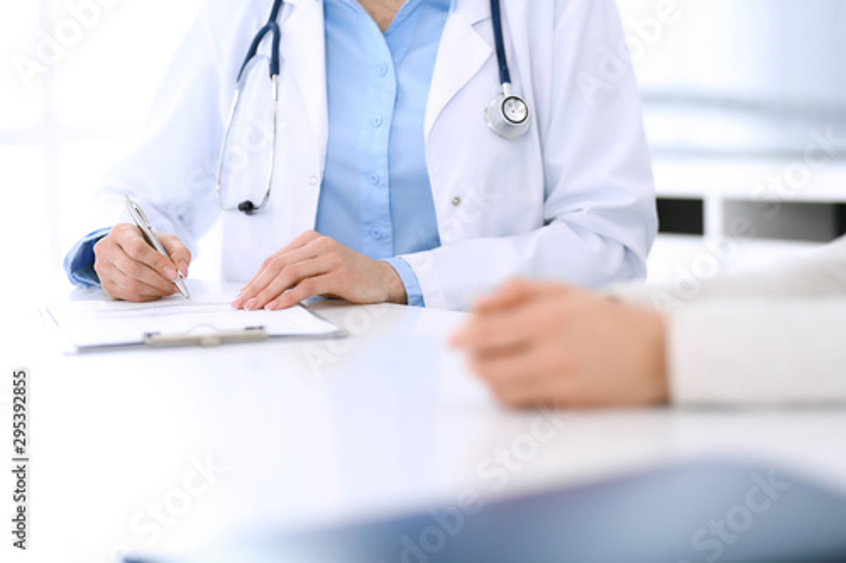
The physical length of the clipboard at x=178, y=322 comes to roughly 29 cm.
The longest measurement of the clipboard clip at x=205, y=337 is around 11 cm.
